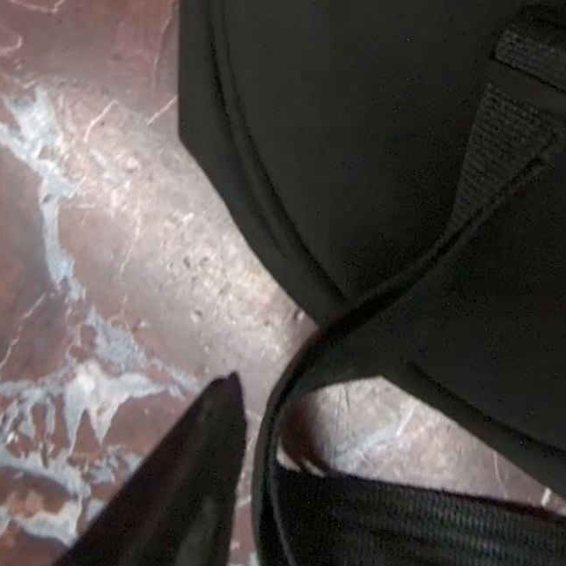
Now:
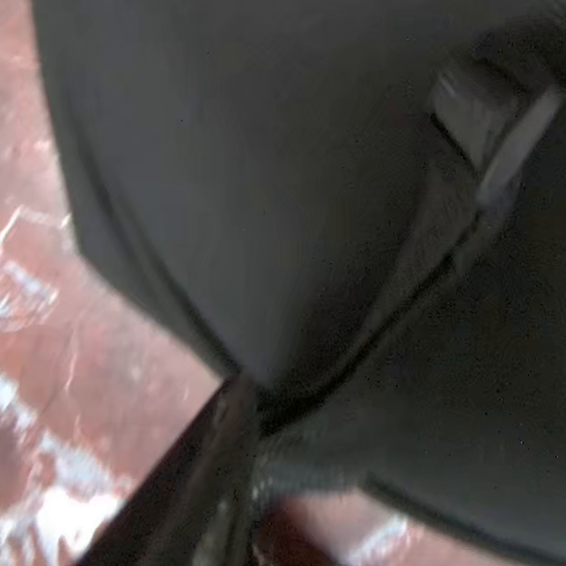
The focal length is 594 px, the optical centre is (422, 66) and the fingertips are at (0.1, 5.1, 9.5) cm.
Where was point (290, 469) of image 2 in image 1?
[330, 375]
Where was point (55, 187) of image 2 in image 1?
[150, 88]
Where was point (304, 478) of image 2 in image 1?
[340, 378]
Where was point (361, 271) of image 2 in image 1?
[418, 188]
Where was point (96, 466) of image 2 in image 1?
[132, 345]
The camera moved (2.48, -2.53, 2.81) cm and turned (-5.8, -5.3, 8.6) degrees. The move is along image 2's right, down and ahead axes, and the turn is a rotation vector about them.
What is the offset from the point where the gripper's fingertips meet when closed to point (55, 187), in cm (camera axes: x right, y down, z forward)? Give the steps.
In image 1: (150, 88)
Lens distortion: small
Corrected for the turn = (150, 88) rotated by (5.8, 5.3, -8.6) degrees = (216, 63)
Disparity in x = 216 - 55 = 161 px
Pixels from centre = 216 - 422 = -206 px
Depth = (focal length * move right - pixels from centre * move ahead) / disparity = (594 * 2.48 - (-206) * 2.81) / 161 = (1473.12 - (-578.86)) / 161 = 2051.98 / 161 = 12.7 cm
Right of the camera ~ -7.9 cm
Down from the camera ~ 2.4 cm
Offset = (right, down, depth) - fingertips = (-7.9, 2.4, 12.7) - (0.1, 5.1, 9.5) = (-8.0, -2.7, 3.2) cm
Between the fingers? no
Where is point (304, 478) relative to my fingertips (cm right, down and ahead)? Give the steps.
In image 1: (340, 378)
Lens distortion: small
Corrected for the turn = (340, 378) rotated by (5.8, 5.3, -8.6) degrees = (438, 308)
Disparity in y = 308 - 478 = -170 px
Pixels from centre = 308 - 66 = 242 px
Depth = (focal length * move down - pixels from centre * move ahead) / disparity = (594 * (-2.53) - 242 * 2.81) / (-170) = (-1502.82 - 680.02) / (-170) = -2182.84 / (-170) = 12.8 cm
Right of the camera ~ -2.6 cm
Down from the camera ~ 8.3 cm
Offset = (right, down, depth) - fingertips = (-2.6, 8.3, 12.8) - (0.1, 5.1, 9.5) = (-2.7, 3.2, 3.3) cm
Between the fingers? no
